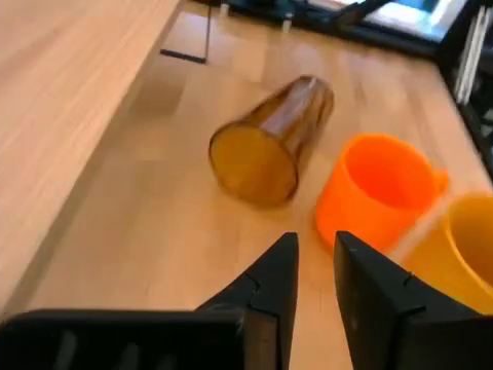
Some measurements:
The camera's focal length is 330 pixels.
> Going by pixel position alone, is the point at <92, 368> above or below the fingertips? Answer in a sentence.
In the photo, the point at <92, 368> is below the fingertips.
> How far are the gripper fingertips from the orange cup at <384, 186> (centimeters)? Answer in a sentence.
The orange cup at <384, 186> sits 22.8 centimeters from the gripper's fingertips.
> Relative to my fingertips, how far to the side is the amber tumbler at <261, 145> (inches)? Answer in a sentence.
The left-right offset of the amber tumbler at <261, 145> with respect to the end effector is 1.3 inches left.
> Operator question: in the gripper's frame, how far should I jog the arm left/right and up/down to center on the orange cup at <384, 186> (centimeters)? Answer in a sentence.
The in-plane displacement from the gripper axis to the orange cup at <384, 186> amounts to 8.4 centimeters right and 5.2 centimeters down.
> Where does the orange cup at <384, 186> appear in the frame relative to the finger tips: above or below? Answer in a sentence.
The orange cup at <384, 186> appears above the finger tips in the frame.
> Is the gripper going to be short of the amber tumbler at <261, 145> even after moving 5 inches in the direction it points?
Yes
